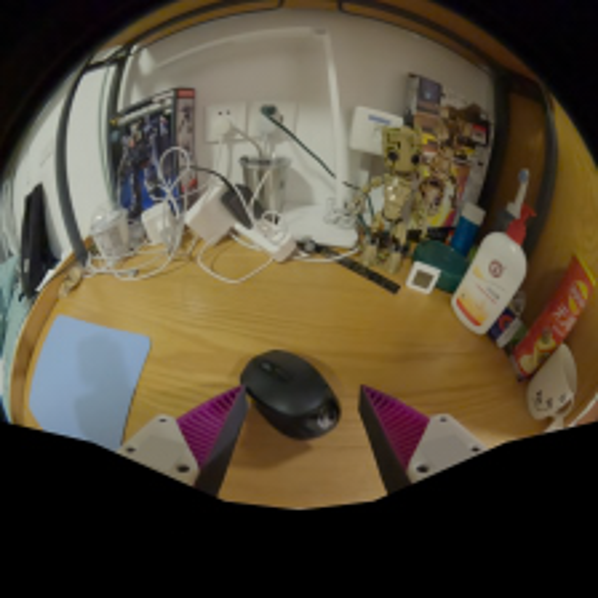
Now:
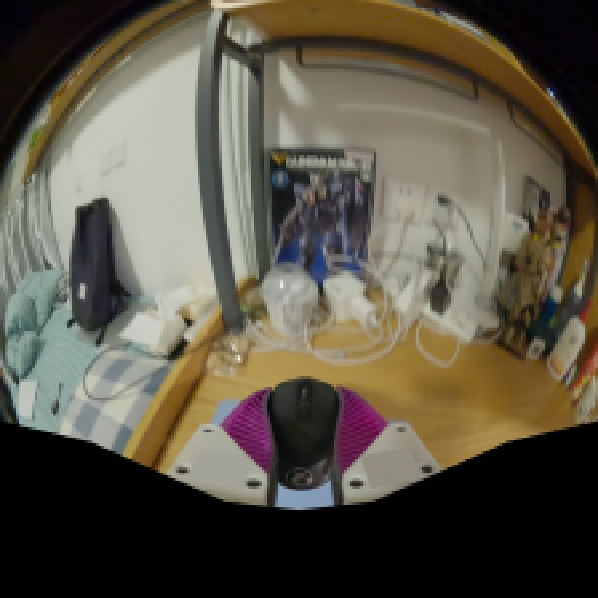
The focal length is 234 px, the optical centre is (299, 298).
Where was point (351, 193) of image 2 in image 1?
[157, 129]
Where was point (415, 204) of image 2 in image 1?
[236, 122]
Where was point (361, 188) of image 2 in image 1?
[165, 121]
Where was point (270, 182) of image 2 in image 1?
[109, 141]
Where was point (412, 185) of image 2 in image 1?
[231, 105]
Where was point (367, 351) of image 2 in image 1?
[156, 268]
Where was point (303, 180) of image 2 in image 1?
[126, 132]
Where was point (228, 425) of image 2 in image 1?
on the gripper
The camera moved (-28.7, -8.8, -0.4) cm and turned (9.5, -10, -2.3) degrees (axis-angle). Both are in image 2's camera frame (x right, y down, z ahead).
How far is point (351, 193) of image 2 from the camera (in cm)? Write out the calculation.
Match in image 1: (157, 129)
Lens distortion: too large to triangulate
Estimated depth ≈ 37.2 cm
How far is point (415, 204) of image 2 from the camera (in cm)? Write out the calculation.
Match in image 1: (236, 122)
Lens distortion: too large to triangulate
Estimated depth ≈ 41.7 cm
